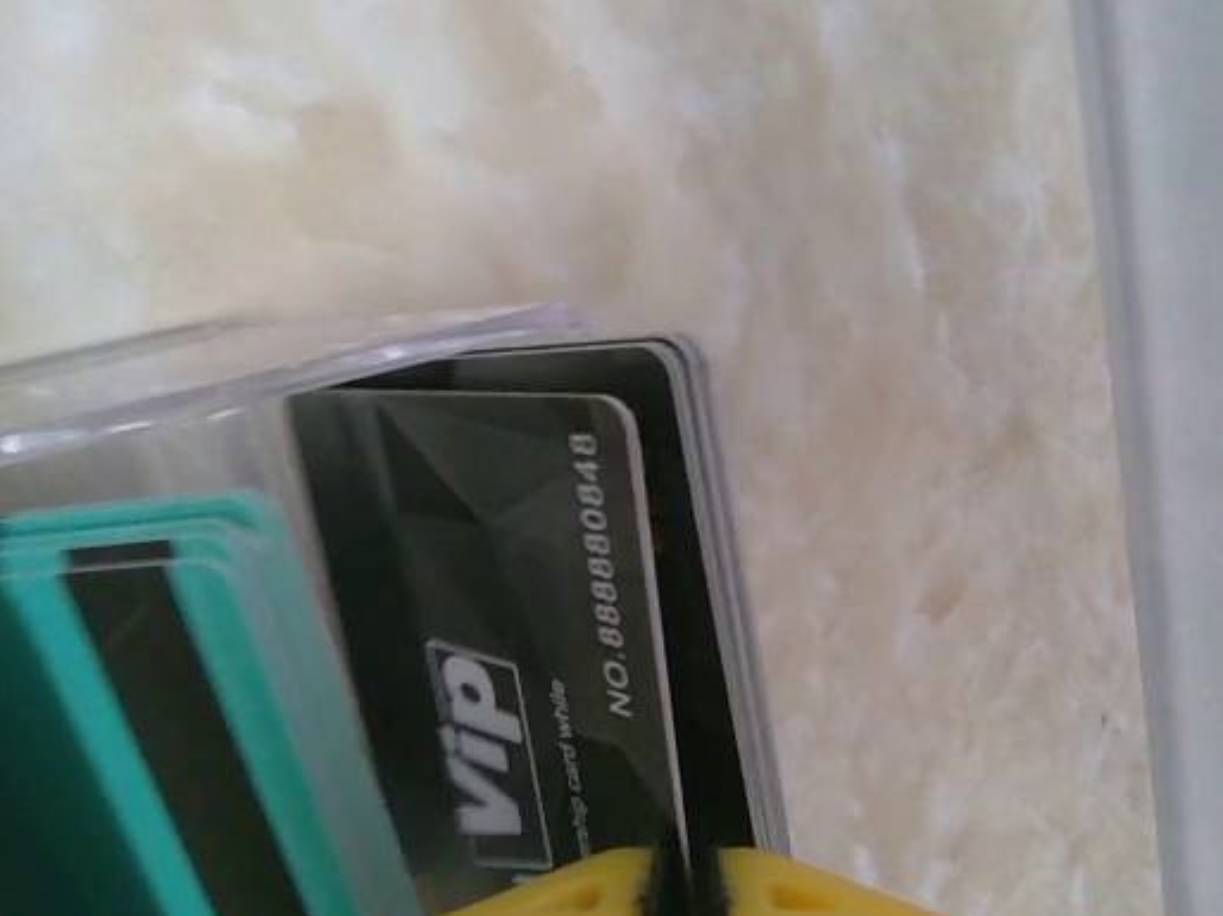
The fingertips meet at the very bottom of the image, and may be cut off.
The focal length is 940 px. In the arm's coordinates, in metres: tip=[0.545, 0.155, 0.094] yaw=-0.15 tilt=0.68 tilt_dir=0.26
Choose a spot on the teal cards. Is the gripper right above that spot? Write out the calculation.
Teal cards: pixel (65, 743)
Where the gripper would land: (686, 891)
Error right in the image ≈ -0.048 m
Error up in the image ≈ 0.017 m
Image right, in the arm's axes = (cos(yaw), sin(yaw)) = (cos(-0.15), sin(-0.15)) = (0.989, -0.149)
Image up, in the arm's axes = (-sin(yaw), cos(yaw)) = (0.149, 0.989)
Move = error right · image right + error up · image up = -0.048 · (0.989, -0.149) + 0.017 · (0.149, 0.989) = (-0.045, 0.024) m
New position = tip + move = (0.545, 0.155) + (-0.045, 0.024) = (0.500, 0.179) m
Distance to move = √((-0.045)² + 0.024²) = 0.051 m
Lined up (within 0.02 m)? 0.051 ≥ 0.02, so no
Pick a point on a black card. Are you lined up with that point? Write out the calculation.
Black card: pixel (493, 603)
Where the gripper would land: (686, 891)
Error right in the image ≈ -0.010 m
Error up in the image ≈ 0.028 m
Image right, in the arm's axes = (cos(yaw), sin(yaw)) = (cos(-0.15), sin(-0.15)) = (0.989, -0.149)
Image up, in the arm's axes = (-sin(yaw), cos(yaw)) = (0.149, 0.989)
Move = error right · image right + error up · image up = -0.010 · (0.989, -0.149) + 0.028 · (0.149, 0.989) = (-0.006, 0.029) m
New position = tip + move = (0.545, 0.155) + (-0.006, 0.029) = (0.539, 0.184) m
Distance to move = √((-0.006)² + 0.029²) = 0.030 m
Lined up (within 0.02 m)? 0.030 ≥ 0.02, so no
